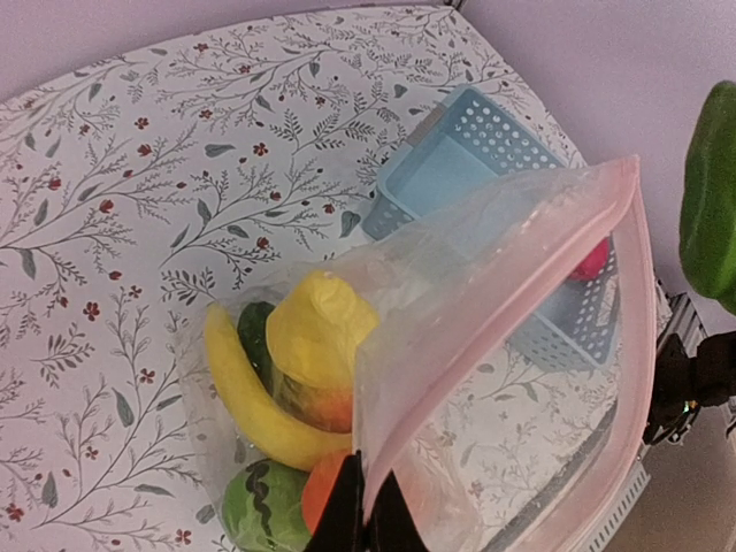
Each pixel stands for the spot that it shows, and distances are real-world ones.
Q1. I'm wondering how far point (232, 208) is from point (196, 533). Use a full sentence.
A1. From point (196, 533) to point (232, 208) it is 298 mm.

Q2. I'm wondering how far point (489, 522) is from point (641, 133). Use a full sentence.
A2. From point (641, 133) to point (489, 522) it is 616 mm.

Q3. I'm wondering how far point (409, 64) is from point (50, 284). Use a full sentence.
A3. From point (50, 284) to point (409, 64) it is 533 mm.

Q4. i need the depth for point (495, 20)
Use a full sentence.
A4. The estimated depth of point (495, 20) from the camera is 631 mm.

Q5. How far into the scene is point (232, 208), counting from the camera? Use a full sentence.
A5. The photo places point (232, 208) at a depth of 363 mm.

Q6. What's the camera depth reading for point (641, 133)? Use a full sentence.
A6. The scene depth at point (641, 133) is 514 mm.

